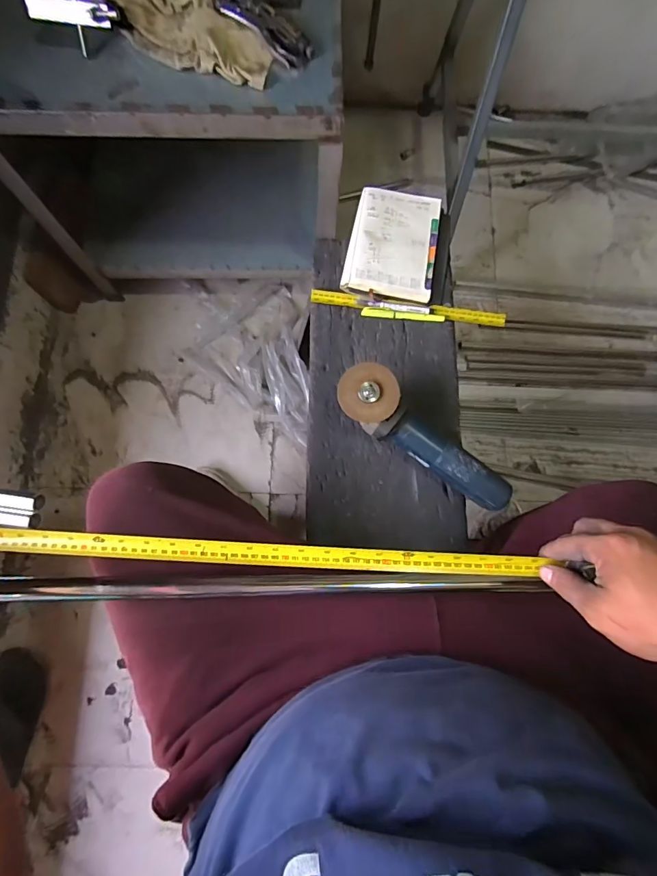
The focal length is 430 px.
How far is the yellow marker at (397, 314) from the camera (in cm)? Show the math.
Edge pixels: (360, 311), (445, 319)
Physical size across the line of sight ~ 14.6 cm
Size in the image = sqrt((445 - 360)**2 + (319 - 311)**2) = 85 px
Depth = focal length * physical size / size in the image = 430 * 14.6 / 85 = 73.9 cm
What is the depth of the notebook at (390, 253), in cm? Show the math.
Edge pixels: (401, 192), (383, 298)
Physical size across the line of sight ~ 19.1 cm
Size in the image = sqrt((401 - 383)**2 + (298 - 192)**2) = 108 px
Depth = focal length * physical size / size in the image = 430 * 19.1 / 108 = 76.0 cm
